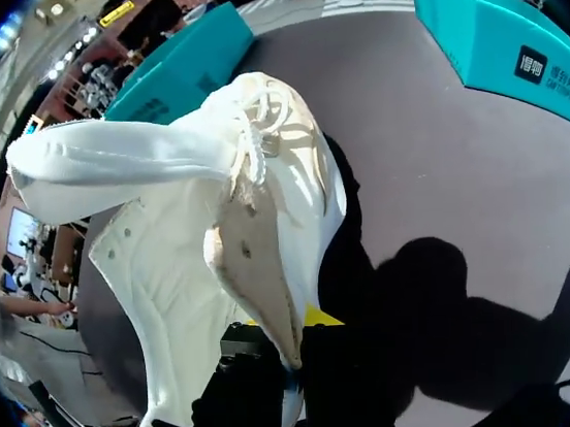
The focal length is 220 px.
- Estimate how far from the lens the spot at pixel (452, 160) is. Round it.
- ~16cm
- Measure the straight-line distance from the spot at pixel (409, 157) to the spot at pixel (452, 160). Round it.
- ~5cm
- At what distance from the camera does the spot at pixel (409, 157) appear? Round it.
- ~19cm
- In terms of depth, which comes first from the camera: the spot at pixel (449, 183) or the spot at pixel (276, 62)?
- The spot at pixel (449, 183)
